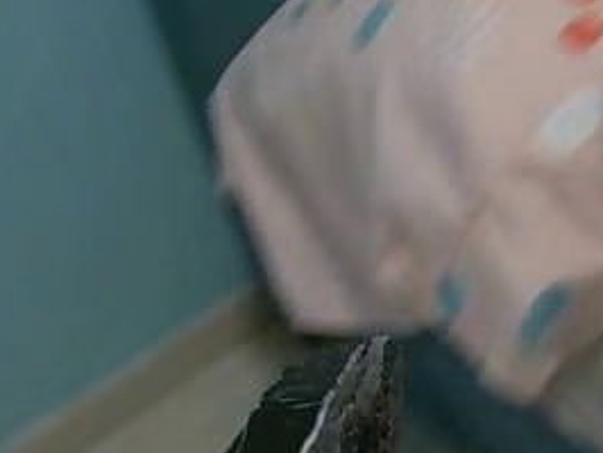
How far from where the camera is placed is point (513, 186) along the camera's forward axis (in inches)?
19.35

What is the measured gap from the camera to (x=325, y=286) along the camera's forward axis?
0.69 m

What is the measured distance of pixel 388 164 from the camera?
0.54 m

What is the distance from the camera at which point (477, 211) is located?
500mm

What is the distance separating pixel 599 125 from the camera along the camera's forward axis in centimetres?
49.2

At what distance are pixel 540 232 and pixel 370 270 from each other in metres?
0.14

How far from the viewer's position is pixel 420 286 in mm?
538

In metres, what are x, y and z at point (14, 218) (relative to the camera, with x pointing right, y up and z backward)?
(-0.270, 0.006, -0.946)

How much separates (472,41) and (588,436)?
0.993 feet

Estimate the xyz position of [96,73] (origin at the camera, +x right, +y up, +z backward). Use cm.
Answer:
(-19.1, 14.5, -93.4)

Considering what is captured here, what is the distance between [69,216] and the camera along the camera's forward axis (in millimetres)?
978

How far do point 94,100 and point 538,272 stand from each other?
58.2 cm

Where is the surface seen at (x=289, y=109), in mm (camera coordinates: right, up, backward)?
(-7, 80, -653)

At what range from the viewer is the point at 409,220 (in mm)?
531

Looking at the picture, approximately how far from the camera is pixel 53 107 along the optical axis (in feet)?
3.03
